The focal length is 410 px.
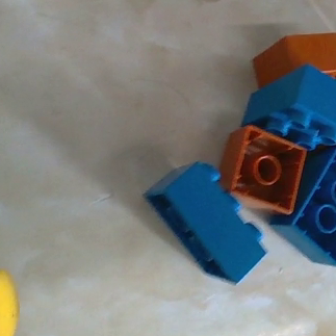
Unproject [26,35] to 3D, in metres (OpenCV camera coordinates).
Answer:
(-0.062, -0.058, 0.178)

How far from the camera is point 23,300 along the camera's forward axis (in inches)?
6.60

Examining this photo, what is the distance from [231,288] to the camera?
194mm

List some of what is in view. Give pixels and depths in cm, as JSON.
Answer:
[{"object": "blue brick", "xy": [205, 219], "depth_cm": 16.0}]

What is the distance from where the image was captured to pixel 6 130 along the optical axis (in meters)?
0.172

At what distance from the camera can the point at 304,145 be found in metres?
0.185

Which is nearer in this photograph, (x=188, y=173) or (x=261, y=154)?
(x=188, y=173)

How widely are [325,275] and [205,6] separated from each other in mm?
152

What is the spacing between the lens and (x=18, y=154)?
17.2cm

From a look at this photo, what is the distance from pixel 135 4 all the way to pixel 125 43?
0.021 m

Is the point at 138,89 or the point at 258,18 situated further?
the point at 258,18

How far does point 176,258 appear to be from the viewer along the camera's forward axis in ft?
0.616

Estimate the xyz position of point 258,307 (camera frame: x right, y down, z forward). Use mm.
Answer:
(44, 67, 198)

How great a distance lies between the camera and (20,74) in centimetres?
17.6

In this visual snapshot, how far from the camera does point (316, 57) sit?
7.29 inches

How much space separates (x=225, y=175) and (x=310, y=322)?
89mm

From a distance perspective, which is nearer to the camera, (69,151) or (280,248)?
(69,151)
